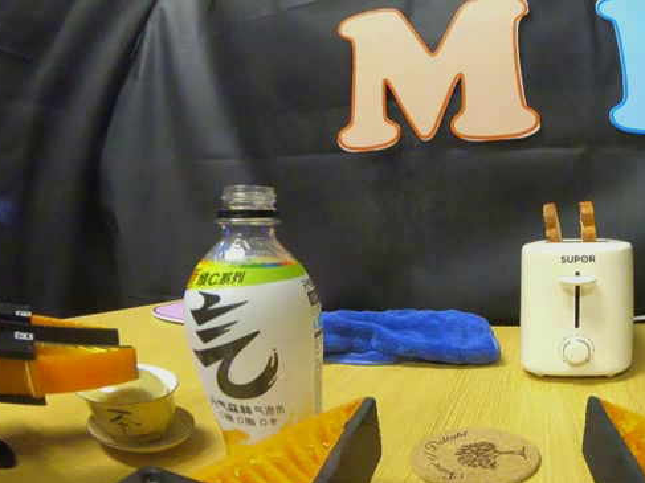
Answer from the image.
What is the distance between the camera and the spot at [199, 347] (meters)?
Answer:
0.177 m
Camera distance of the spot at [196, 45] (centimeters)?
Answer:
113.1 cm
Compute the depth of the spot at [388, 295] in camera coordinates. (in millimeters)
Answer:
814 mm
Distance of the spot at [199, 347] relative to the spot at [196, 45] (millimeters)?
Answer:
1231 mm
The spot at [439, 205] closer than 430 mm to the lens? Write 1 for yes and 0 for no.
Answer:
0
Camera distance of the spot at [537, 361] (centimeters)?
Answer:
41.6 cm
